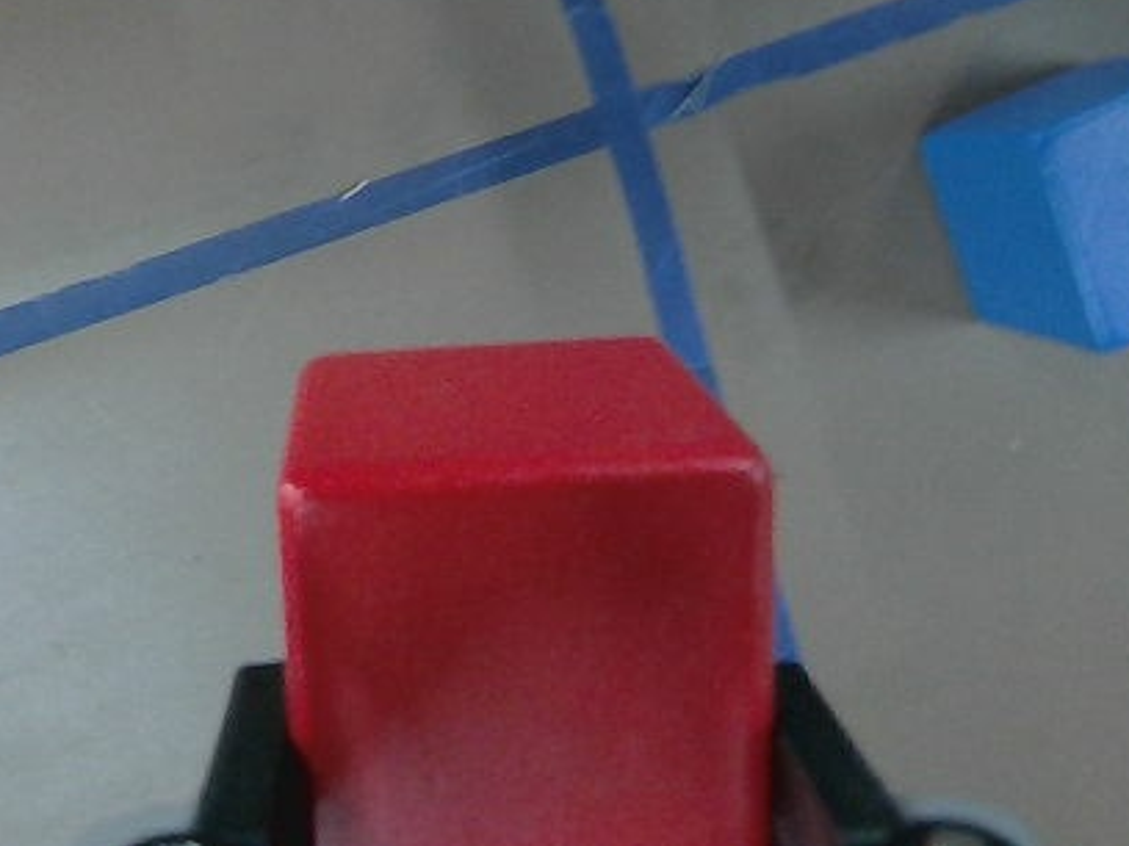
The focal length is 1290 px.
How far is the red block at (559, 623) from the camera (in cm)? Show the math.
Real span ≈ 4.9 cm
Endpoints: (288, 635), (769, 614)
Apparent span = √((769 − 288)² + (635 − 614)²) = 481 px
Depth = focal length × real span / apparent span = 1290 × 4.9 / 481 = 13.1 cm
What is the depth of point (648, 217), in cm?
30.2
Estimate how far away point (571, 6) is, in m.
0.29
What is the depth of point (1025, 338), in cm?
31.5
